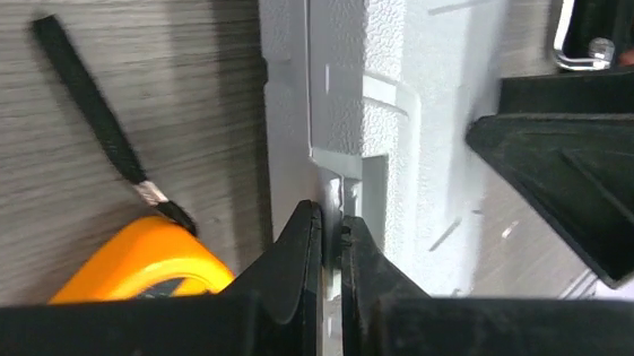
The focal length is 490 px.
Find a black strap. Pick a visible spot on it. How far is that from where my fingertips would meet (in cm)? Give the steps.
Where the fingertips would meet: pixel (334, 223), depth ≈ 14.9 cm
Black strap: pixel (50, 34), depth ≈ 12.7 cm
Forward = object depth - fingertip depth = 12.7 - 14.9 = -2.2 cm
Right of the fingertips ≈ -7.4 cm
Down from the fingertips ≈ -5.2 cm
Straight-line distance = √(forward² + right² + down²) = √((-2.2)² + (-7.4)² + (-5.2)²) = 9.3 cm
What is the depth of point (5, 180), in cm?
13.3
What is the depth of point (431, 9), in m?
0.143
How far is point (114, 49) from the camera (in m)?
0.144
